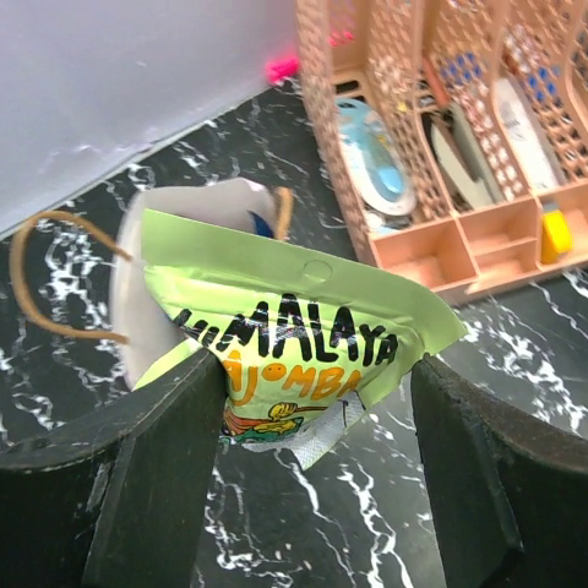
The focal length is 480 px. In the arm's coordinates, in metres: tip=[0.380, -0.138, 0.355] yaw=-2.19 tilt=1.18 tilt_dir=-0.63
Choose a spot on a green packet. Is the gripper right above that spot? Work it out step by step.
Green packet: pixel (295, 305)
Spot straight below the gripper: (317, 358)
Offset right in the picture ≈ -0.005 m
Offset up in the picture ≈ 0.011 m
Picture right, in the arm's axes = (cos(yaw), sin(yaw)) = (cos(-2.19), sin(-2.19)) = (-0.580, -0.814)
Picture up, in the arm's axes = (-sin(yaw), cos(yaw)) = (0.814, -0.580)
Move = offset right × picture right + offset up × picture up = -0.005 × (-0.580, -0.814) + 0.011 × (0.814, -0.580) = (0.012, -0.002) m
New position = tip + move = (0.380, -0.138) + (0.012, -0.002) = (0.392, -0.140) m
Distance to move = √(0.012² + (-0.002)²) = 0.012 m
Lined up (within 0.02 m)? 0.012 < 0.02, so yes
